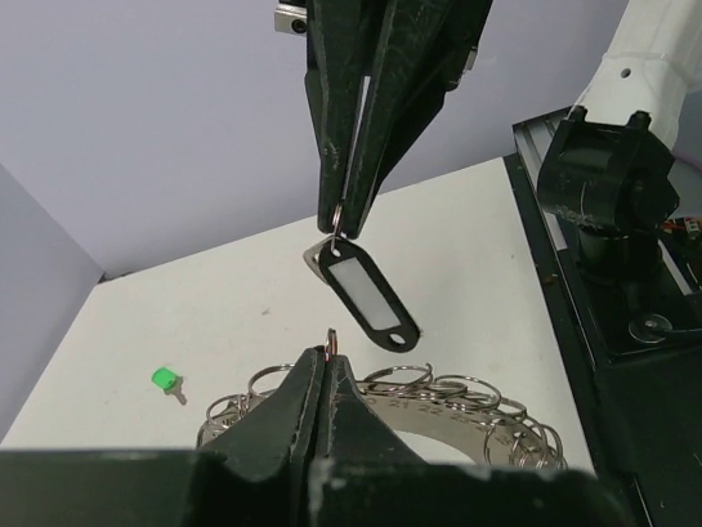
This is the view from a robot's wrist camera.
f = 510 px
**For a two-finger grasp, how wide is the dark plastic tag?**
16 millimetres

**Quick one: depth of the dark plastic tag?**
166 millimetres

